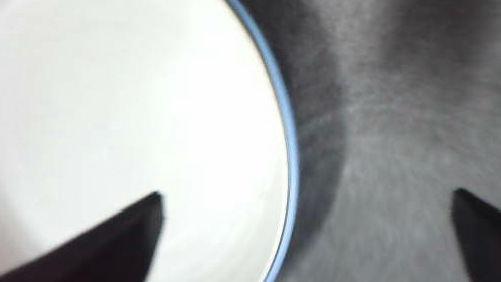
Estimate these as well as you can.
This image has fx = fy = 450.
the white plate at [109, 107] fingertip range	5.5 inches
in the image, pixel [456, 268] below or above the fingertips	below
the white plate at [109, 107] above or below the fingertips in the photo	above
